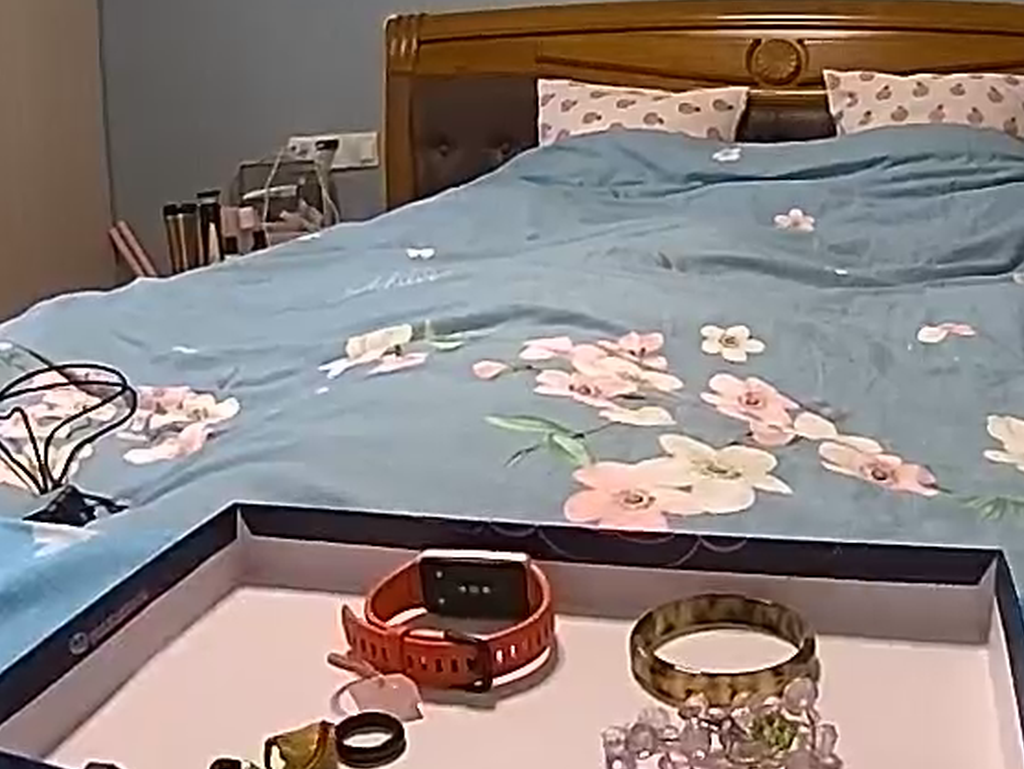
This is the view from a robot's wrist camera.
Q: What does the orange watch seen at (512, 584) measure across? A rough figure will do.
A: 3 in
